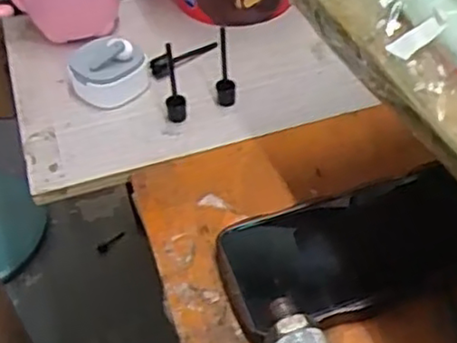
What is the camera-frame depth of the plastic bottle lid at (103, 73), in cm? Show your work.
Edge pixels: (67, 73), (149, 73)
True size across the line of sight ≈ 6.2 cm
Apparent size = 149 - 67 = 82 px
Focal length ≈ 670 px
Depth = focal length * true size / apparent size = 670 * 6.2 / 82 = 50.7 cm
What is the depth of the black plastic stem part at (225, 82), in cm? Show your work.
Edge pixels: (225, 28), (225, 108)
True size across the line of sight ≈ 5.8 cm
Apparent size = 108 - 28 = 80 px
Depth = focal length * true size / apparent size = 670 * 5.8 / 80 = 48.6 cm
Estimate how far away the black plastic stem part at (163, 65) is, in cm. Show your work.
Edge pixels: (151, 73), (216, 42)
True size across the line of sight ≈ 5.8 cm
Apparent size = sqrt((216 - 151)^2 + (73 - 42)^2) = 72 px
Depth = focal length * true size / apparent size = 670 * 5.8 / 72 = 54.0 cm
